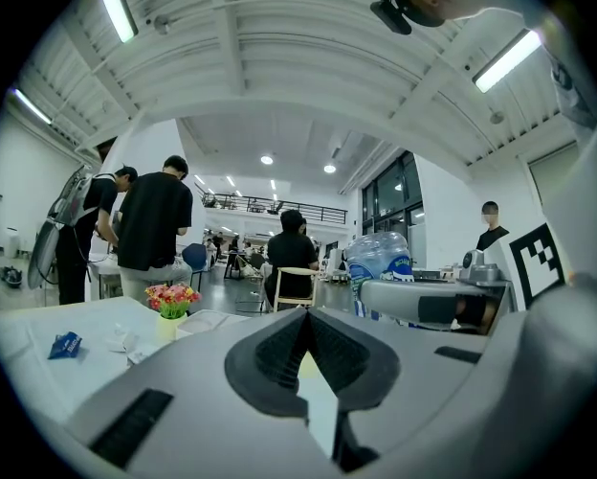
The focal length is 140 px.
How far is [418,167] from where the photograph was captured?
2.775m

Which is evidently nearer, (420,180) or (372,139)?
(420,180)

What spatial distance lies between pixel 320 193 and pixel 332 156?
2496mm

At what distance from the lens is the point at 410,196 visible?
3521 millimetres

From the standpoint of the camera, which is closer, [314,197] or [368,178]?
[368,178]

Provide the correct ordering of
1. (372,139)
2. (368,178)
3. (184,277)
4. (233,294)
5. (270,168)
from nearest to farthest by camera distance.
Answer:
(184,277), (233,294), (372,139), (368,178), (270,168)

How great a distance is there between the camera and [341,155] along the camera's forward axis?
5.292 metres

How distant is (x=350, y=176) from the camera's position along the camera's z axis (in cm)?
611.5

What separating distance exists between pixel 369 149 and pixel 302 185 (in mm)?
3632

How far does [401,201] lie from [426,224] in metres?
1.618

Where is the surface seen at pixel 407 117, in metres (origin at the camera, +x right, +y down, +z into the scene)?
(1.285, -1.462, 1.133)

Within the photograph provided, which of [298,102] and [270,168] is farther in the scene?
[270,168]

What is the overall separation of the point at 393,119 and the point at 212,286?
4.109 metres

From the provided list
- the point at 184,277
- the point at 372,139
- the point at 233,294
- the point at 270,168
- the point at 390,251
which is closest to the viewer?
the point at 390,251

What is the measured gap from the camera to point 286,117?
4044mm

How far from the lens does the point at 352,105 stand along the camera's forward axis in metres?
1.214

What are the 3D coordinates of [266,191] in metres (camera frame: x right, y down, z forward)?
(-1.687, -2.526, 7.249)

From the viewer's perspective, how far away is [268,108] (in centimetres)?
126.3

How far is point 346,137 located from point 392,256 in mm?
5739

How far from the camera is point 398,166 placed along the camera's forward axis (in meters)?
3.931

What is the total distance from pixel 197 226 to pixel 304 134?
5.073 meters

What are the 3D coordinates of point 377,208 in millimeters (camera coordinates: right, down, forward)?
(3144, -1239, 5230)

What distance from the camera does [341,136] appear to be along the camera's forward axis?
14.057ft
